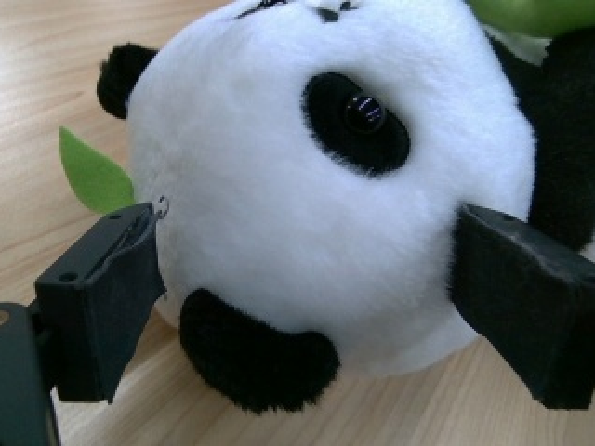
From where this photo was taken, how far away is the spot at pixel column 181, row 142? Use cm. Measured from the camera, the spot at pixel column 181, row 142 is 10.8 cm away.
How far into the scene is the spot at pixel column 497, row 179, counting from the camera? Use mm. The spot at pixel column 497, row 179 lies at roughly 95 mm from the camera.
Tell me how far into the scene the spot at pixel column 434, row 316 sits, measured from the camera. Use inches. The estimated depth of the spot at pixel column 434, row 316 from the camera is 4.1 in.
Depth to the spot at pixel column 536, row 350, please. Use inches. In camera coordinates, the spot at pixel column 536, row 350 has a depth of 2.9 in.
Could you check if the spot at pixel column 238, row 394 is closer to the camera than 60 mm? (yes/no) no
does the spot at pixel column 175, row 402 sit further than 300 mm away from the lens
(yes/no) no
